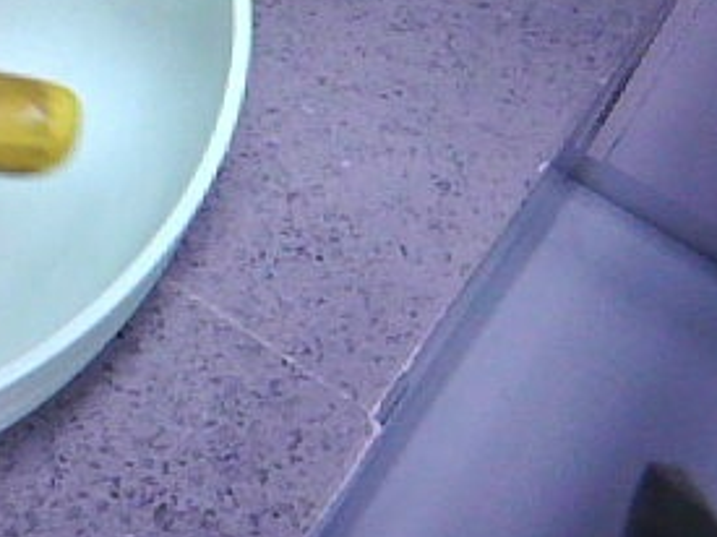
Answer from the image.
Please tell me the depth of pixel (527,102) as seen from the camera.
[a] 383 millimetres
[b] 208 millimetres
a
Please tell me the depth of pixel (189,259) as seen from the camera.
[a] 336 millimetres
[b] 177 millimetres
a
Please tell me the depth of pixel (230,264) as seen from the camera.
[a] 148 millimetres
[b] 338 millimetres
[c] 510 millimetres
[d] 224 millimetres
b
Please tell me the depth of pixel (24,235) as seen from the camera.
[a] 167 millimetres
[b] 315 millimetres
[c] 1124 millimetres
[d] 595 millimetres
b
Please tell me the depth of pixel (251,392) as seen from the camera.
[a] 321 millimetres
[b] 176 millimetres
a
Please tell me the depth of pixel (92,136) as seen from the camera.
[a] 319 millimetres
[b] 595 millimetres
a
